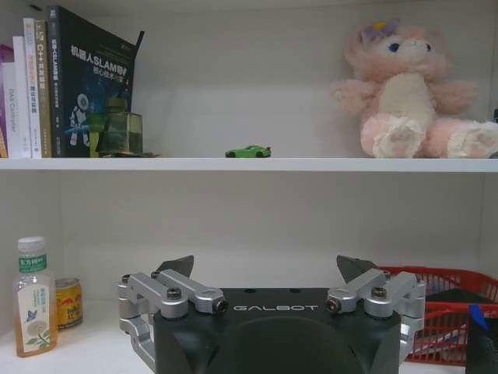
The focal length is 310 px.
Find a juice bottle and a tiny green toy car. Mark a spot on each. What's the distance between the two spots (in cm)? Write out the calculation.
Juice bottle: at (33, 300), depth ≈ 52.7 cm
Tiny green toy car: at (249, 152), depth ≈ 53.7 cm
Offset in the image plane ≈ 45.5 cm
Depth offset = 53.7 - 52.7 = 1.0 cm
Total distance = √(offset in the image plane² + depth offset²) = √(45.5² + 1.0²) = 45.5 cm
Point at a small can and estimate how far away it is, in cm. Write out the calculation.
Location: (68, 301)
Edge pixels: (68, 278), (70, 327)
Size in pixels = √((70 - 68)² + (327 - 278)²) = 49 px
Real size ≈ 9.6 cm
Depth = focal length × real size / size in pixels = 310 × 9.6 / 49 = 60.7 cm
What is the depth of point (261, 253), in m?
0.70
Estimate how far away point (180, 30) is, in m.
0.68
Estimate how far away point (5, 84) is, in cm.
54.2
